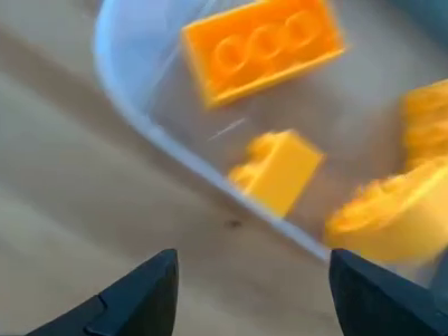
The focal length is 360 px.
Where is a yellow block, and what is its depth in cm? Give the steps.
Pixel: (276, 173)
Endpoints: (255, 197), (298, 135)
Size in pixels = √((298 - 255)² + (197 - 135)²) = 75 px
Physical size ≈ 3.1 cm
Distance from the camera = focal length · physical size / size in pixels = 360 · 3.1 / 75 = 14.9 cm
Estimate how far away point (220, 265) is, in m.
0.181
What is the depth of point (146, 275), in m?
0.086
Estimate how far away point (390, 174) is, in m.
0.200
